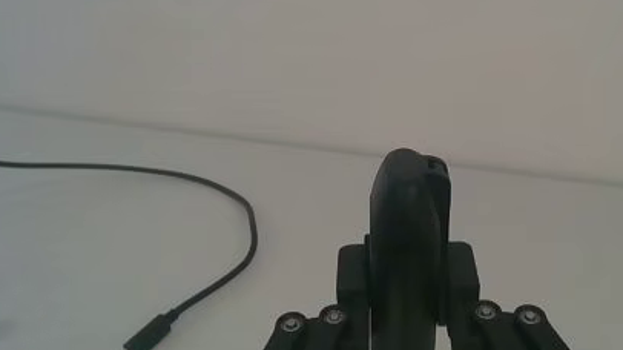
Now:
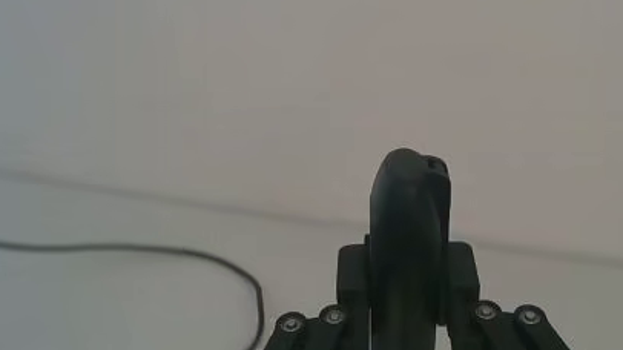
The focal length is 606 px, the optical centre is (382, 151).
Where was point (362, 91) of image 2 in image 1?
[359, 9]
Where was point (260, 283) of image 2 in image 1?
[251, 205]
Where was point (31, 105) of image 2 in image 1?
[6, 27]
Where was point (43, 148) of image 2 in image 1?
[21, 74]
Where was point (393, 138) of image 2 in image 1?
[391, 60]
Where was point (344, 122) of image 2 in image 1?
[339, 43]
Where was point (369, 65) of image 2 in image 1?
out of view
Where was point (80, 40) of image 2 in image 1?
out of view
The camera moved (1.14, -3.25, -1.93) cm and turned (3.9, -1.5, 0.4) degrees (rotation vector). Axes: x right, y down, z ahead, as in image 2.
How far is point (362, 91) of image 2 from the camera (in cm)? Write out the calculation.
In image 1: (359, 9)
Lens distortion: small
Corrected for the turn = (359, 9) rotated by (-3.9, 1.5, -0.4) degrees = (374, 52)
Disparity in y = 52 - 91 = -39 px
Pixels from centre = 52 - 151 = -99 px
Depth = (focal length × move down - pixels from centre × move ahead) / disparity = (606 × (-3.25) - (-99) × (-1.93)) / (-39) = (-1969.5 - 191.07) / (-39) = -2160.57 / (-39) = 55.4 cm
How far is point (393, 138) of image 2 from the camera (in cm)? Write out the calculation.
In image 1: (391, 60)
Lens distortion: small
Corrected for the turn = (391, 60) rotated by (-3.9, 1.5, -0.4) degrees = (406, 102)
Disparity in y = 102 - 138 = -36 px
Pixels from centre = 102 - 151 = -49 px
Depth = (focal length × move down - pixels from centre × move ahead) / disparity = (606 × (-3.25) - (-49) × (-1.93)) / (-36) = (-1969.5 - 94.57) / (-36) = -2064.07 / (-36) = 57.3 cm
